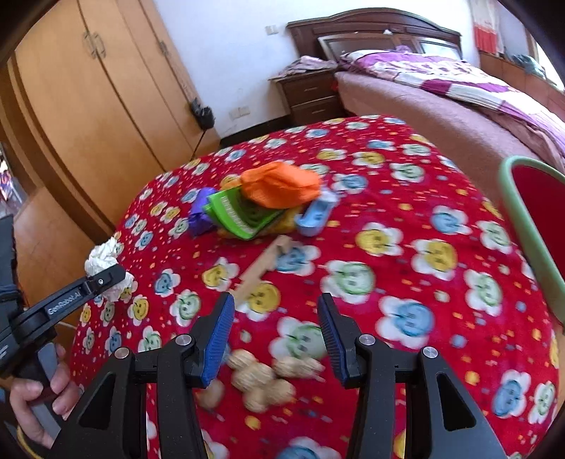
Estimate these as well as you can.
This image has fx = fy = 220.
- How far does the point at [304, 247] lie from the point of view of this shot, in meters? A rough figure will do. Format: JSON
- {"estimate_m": 0.19}
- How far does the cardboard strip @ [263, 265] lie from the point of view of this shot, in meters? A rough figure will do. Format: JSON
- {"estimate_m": 0.18}
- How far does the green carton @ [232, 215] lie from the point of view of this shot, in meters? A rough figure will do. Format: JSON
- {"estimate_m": 0.20}
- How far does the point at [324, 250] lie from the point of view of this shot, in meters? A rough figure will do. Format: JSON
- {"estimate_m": 0.18}
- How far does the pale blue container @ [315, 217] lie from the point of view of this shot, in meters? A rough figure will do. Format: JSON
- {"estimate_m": 0.20}
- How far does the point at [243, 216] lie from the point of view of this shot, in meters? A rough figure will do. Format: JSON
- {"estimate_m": 0.20}
